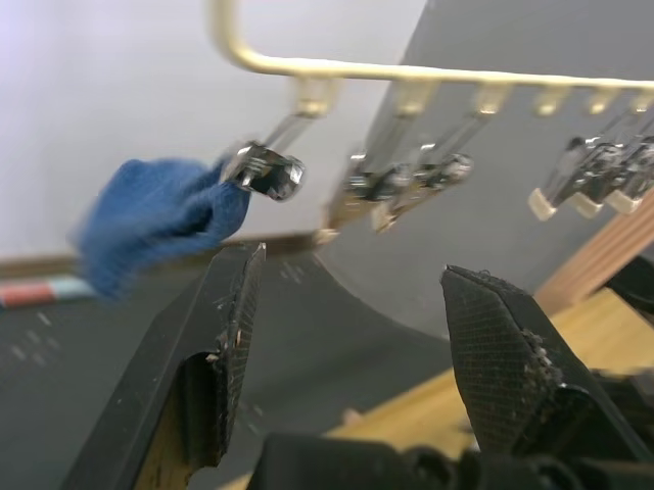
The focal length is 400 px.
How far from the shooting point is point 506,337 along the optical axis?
0.073 m

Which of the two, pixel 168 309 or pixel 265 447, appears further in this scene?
pixel 168 309

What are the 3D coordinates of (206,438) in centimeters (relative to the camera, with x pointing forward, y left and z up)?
(6.7, 2.0, -3.3)

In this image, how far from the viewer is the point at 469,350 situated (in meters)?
0.086

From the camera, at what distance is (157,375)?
5.9cm

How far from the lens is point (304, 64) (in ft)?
0.465

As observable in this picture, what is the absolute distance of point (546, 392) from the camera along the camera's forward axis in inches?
2.43

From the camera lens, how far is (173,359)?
61 mm

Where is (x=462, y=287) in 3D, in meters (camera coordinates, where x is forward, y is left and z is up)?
(0.096, -0.032, -0.010)

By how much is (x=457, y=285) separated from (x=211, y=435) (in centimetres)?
6.5

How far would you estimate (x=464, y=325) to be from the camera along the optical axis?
0.296 ft

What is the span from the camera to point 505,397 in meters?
0.071

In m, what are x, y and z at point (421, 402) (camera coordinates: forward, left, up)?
(0.326, -0.077, -0.129)

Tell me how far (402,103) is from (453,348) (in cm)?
12.7

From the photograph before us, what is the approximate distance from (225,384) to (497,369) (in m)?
0.049

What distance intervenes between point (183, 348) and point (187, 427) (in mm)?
13

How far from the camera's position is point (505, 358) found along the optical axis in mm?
72

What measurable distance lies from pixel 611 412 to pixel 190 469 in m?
0.067

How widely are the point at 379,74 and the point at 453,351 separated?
112mm
